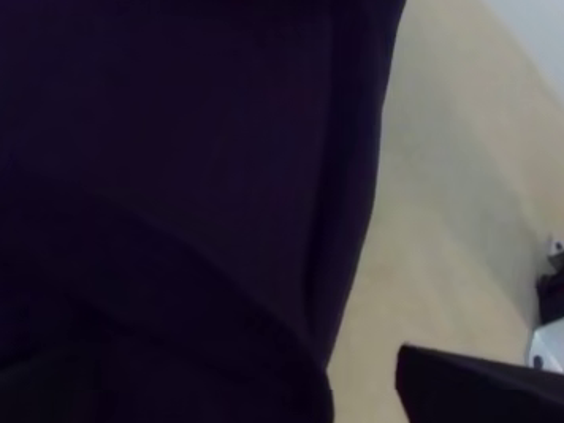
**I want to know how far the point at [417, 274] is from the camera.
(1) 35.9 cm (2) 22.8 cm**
2

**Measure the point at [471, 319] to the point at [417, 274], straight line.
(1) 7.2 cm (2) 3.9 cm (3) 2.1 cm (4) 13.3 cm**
2

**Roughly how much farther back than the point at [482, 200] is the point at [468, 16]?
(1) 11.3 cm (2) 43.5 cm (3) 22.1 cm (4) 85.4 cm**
1

